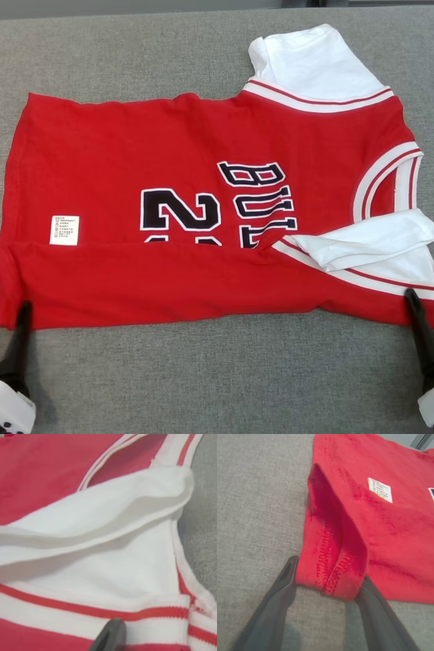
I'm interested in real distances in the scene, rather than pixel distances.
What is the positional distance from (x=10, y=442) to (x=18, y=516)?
109 mm

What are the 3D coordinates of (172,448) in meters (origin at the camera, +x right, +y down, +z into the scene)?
(0.037, -0.053, 0.173)

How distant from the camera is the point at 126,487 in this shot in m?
0.130

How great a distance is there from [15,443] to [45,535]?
15.5 centimetres

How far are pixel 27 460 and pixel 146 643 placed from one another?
167 millimetres

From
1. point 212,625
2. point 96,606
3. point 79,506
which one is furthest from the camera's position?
point 79,506

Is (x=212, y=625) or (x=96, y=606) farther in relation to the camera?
(x=96, y=606)

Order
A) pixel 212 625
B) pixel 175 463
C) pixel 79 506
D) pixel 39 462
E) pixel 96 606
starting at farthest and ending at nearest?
pixel 39 462 → pixel 175 463 → pixel 79 506 → pixel 96 606 → pixel 212 625

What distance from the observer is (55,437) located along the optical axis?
230 mm

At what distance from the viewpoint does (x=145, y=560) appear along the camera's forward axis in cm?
11.3

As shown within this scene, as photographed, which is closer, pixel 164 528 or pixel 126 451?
pixel 164 528

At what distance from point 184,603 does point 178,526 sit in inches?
1.87

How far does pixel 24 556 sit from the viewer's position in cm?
12.5

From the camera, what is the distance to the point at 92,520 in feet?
0.418

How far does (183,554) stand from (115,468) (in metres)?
0.089

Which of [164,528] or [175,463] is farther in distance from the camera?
[175,463]

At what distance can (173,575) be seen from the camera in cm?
10.3

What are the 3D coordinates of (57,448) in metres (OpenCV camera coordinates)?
(-0.032, -0.061, 0.219)

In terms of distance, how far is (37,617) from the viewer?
0.121 meters

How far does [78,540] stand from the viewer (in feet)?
0.408

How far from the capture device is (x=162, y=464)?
0.545ft

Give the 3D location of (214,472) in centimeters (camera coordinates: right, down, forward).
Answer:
(5.2, -3.5, 14.4)

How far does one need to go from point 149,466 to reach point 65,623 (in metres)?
0.101
